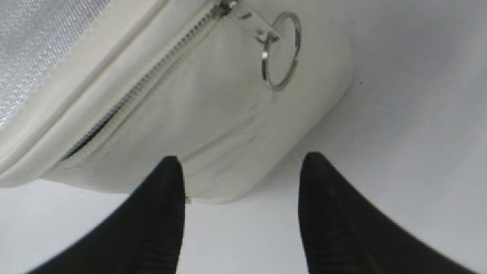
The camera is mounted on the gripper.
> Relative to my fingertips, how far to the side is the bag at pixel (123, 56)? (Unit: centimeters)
Looks like 2.9 cm left.
